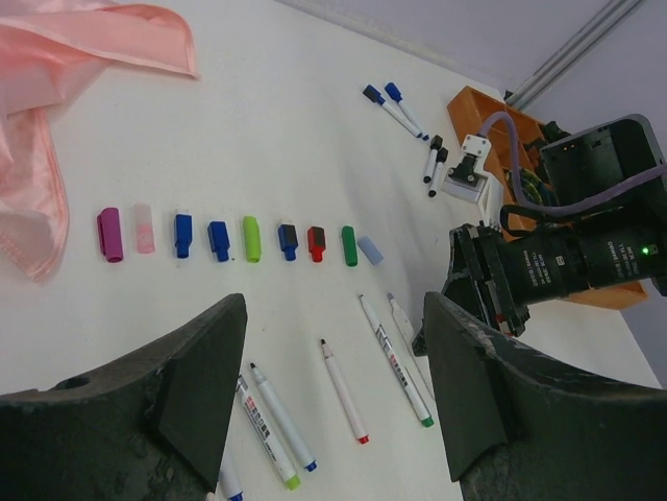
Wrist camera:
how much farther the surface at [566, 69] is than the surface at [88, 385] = 73.1 cm
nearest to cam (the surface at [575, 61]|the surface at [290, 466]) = The surface at [290, 466]
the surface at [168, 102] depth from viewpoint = 38.9 cm
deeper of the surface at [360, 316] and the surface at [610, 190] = The surface at [360, 316]
